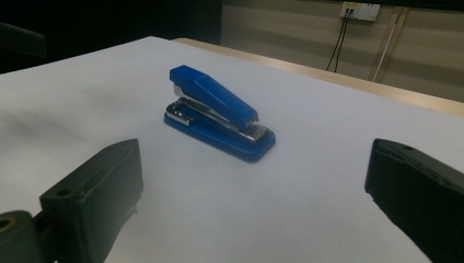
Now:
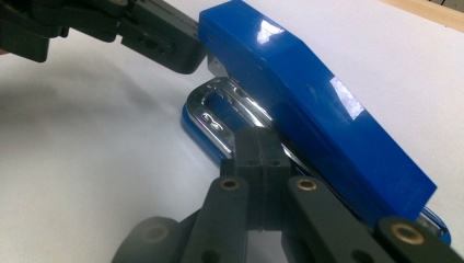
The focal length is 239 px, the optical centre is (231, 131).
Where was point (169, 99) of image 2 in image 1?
[156, 114]
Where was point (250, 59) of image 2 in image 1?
[189, 82]
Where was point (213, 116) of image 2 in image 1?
[179, 111]
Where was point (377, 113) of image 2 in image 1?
[256, 108]
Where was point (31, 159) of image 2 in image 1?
[92, 142]
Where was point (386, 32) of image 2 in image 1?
[265, 77]
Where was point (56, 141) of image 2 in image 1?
[102, 135]
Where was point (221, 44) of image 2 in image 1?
[178, 79]
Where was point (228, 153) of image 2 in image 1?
[187, 123]
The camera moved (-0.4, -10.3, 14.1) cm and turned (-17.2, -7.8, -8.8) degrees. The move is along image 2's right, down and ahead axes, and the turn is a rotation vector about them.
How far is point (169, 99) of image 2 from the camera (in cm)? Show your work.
In image 1: (156, 114)
Lens distortion: small
With the camera's turn undone = (156, 114) rotated by (17.2, 7.8, 8.8) degrees = (196, 30)
Shift in y = 30 − 99 = -69 px
Pixels from centre = 30 − 131 = -101 px
Depth = (focal length × move down − pixels from centre × move ahead) / shift = (239 × (-10.3) − (-101) × 14.1) / (-69) = (-2461.7 − (-1424.1)) / (-69) = -1037.6 / (-69) = 15.0 cm
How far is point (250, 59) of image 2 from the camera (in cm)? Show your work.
In image 1: (189, 82)
Lens distortion: small
With the camera's turn undone = (189, 82) rotated by (17.2, 7.8, 8.8) degrees = (234, -3)
Shift in y = -3 − 59 = -62 px
Pixels from centre = -3 − 131 = -134 px
Depth = (focal length × move down − pixels from centre × move ahead) / shift = (239 × (-10.3) − (-134) × 14.1) / (-62) = (-2461.7 − (-1889.4)) / (-62) = -572.3 / (-62) = 9.2 cm
